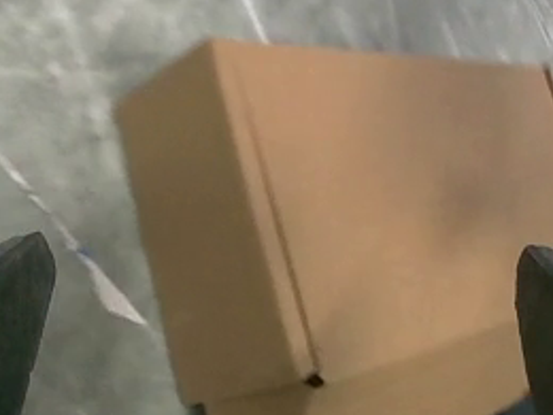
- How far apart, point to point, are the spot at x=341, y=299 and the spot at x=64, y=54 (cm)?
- About 10.9cm.
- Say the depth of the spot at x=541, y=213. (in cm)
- About 29.5cm.
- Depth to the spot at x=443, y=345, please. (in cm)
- About 23.7cm.
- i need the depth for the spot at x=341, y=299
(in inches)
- About 8.5in.
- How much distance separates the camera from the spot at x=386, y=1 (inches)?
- About 14.4in.
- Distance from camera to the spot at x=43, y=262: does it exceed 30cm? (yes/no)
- No.
